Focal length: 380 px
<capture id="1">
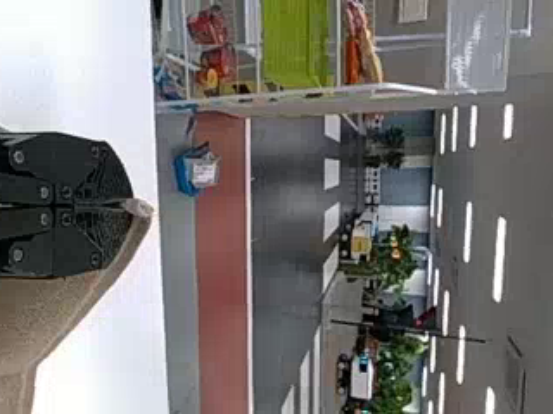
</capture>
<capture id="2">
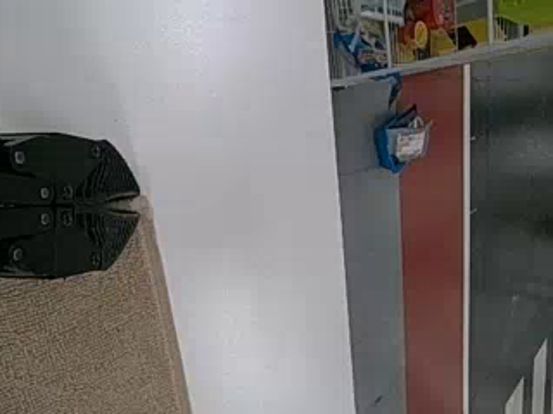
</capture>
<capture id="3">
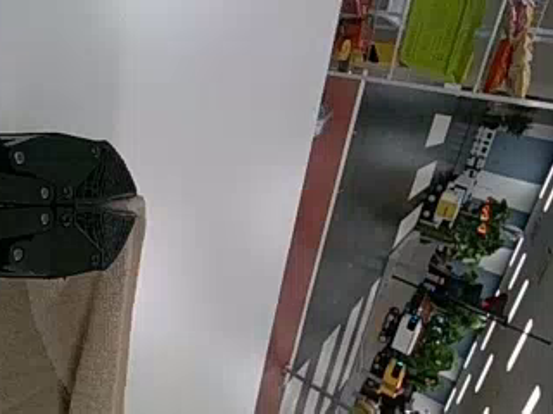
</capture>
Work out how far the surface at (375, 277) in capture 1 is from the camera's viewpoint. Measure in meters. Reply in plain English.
Relative to the camera, the surface at (375, 277) in capture 1 sits at a depth of 8.74 metres.
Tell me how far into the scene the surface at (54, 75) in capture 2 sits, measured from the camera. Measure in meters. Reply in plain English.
The surface at (54, 75) in capture 2 sits 0.19 metres from the camera.
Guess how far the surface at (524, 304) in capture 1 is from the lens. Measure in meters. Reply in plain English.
The surface at (524, 304) in capture 1 lies at roughly 4.77 metres from the camera.
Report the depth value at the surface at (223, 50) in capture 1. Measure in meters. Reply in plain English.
The scene depth at the surface at (223, 50) in capture 1 is 1.41 metres.
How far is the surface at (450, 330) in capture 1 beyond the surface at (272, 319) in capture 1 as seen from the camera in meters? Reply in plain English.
Taking the surface at (272, 319) in capture 1 as the reference, the surface at (450, 330) in capture 1 is farther away by 5.67 metres.
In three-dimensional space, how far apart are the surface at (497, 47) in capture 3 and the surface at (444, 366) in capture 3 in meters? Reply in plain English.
The 3D distance between the surface at (497, 47) in capture 3 and the surface at (444, 366) in capture 3 comes to 11.15 metres.
